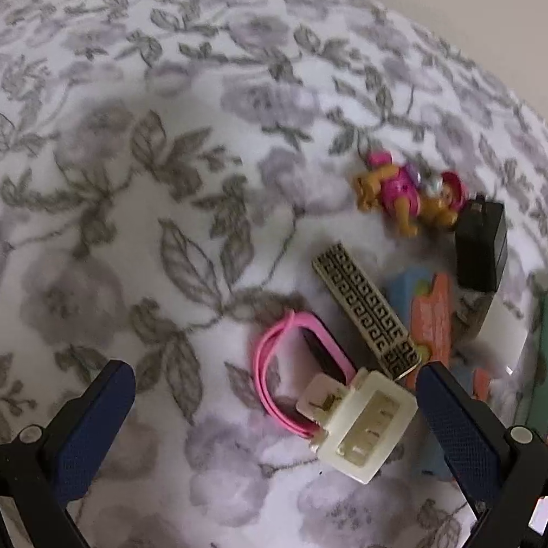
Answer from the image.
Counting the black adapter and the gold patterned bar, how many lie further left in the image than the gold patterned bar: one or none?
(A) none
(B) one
A
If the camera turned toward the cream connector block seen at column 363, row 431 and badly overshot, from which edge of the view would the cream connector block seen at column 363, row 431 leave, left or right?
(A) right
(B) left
B
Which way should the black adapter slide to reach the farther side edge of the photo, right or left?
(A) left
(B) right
A
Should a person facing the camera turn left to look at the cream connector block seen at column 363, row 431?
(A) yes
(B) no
A
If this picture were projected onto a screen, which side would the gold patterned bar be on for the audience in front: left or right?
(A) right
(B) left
A
